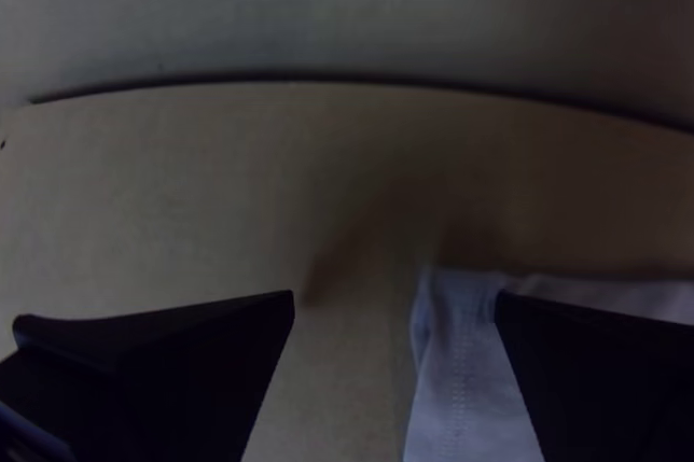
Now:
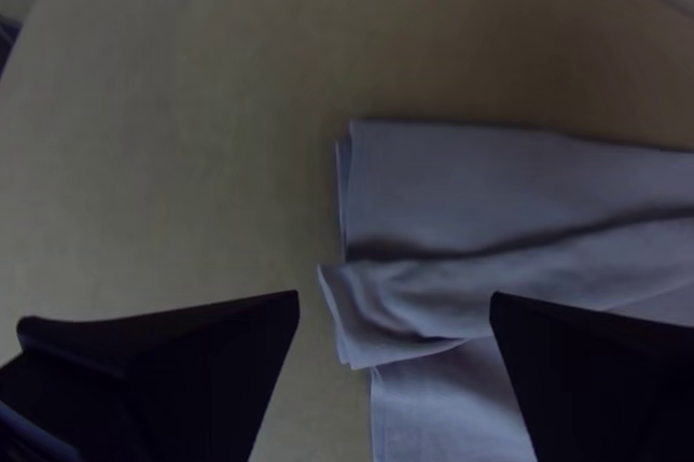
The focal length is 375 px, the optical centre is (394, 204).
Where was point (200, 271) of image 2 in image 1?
out of view
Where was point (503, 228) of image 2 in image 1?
out of view
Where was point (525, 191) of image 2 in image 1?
out of view
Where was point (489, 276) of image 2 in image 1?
out of view
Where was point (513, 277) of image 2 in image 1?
out of view
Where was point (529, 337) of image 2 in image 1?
on the gripper
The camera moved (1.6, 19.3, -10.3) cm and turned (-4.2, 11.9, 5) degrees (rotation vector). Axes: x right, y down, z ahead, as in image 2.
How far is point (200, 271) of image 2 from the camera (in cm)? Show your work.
In image 1: out of view, so can't triangulate
Depth by eye ≈ 16.5 cm
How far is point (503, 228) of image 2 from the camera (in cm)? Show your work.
In image 1: out of view, so can't triangulate
Depth by eye ≈ 19.8 cm
